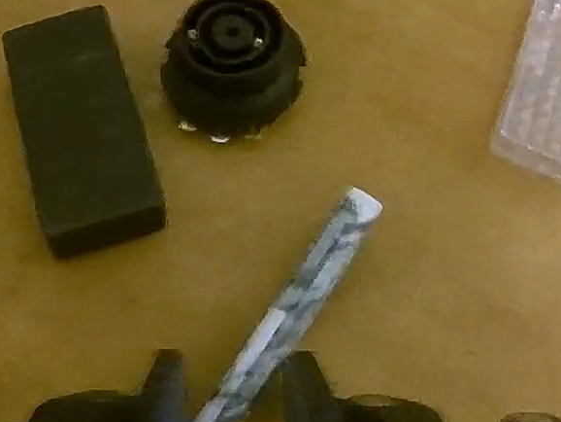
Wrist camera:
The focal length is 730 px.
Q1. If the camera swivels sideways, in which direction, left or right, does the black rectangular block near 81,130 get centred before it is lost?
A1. Left.

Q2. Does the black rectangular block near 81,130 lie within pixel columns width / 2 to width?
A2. No.

